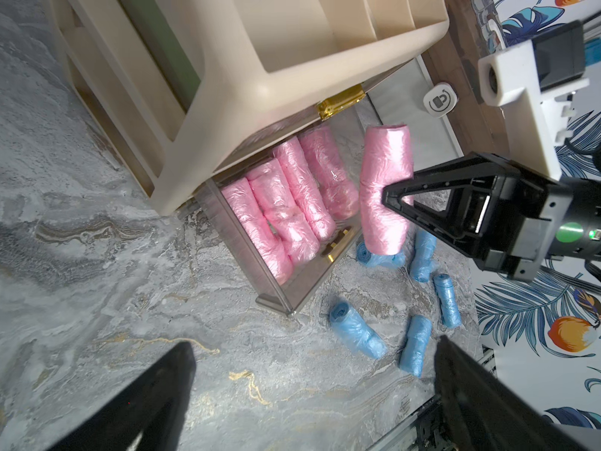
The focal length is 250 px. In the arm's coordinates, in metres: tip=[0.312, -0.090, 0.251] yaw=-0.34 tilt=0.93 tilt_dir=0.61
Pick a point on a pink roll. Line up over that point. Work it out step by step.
Pink roll: at (388, 149)
Going straight down, the gripper lands at: (184, 306)
Gap right in the picture: about 0.101 m
Gap up in the picture: about 0.124 m
Picture right, in the arm's axes = (cos(yaw), sin(yaw)) = (cos(-0.34), sin(-0.34)) = (0.943, -0.333)
Picture up, in the arm's axes = (-sin(yaw), cos(yaw)) = (0.333, 0.943)
Move = gap right * picture right + gap up * picture up = 0.101 * (0.943, -0.333) + 0.124 * (0.333, 0.943) = (0.137, 0.083) m
New position = tip + move = (0.312, -0.090) + (0.137, 0.083) = (0.449, -0.007) m
Length of the move = sqrt(0.137^2 + 0.083^2) = 0.160 m
Lined up before the move (within 0.02 m)? 0.160 >= 0.02, so no
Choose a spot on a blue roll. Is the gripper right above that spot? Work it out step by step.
Blue roll: at (361, 339)
Going straight down, the gripper lands at: (184, 306)
Gap right in the picture: about 0.245 m
Gap up in the picture: about -0.058 m
Picture right, in the arm's axes = (cos(yaw), sin(yaw)) = (cos(-0.34), sin(-0.34)) = (0.943, -0.333)
Picture up, in the arm's axes = (-sin(yaw), cos(yaw)) = (0.333, 0.943)
Move = gap right * picture right + gap up * picture up = 0.245 * (0.943, -0.333) + (-0.058) * (0.333, 0.943) = (0.212, -0.136) m
New position = tip + move = (0.312, -0.090) + (0.212, -0.136) = (0.524, -0.226) m
Length of the move = sqrt(0.212^2 + (-0.136)^2) = 0.252 m
Lined up (within 0.02 m)? 0.252 >= 0.02, so no
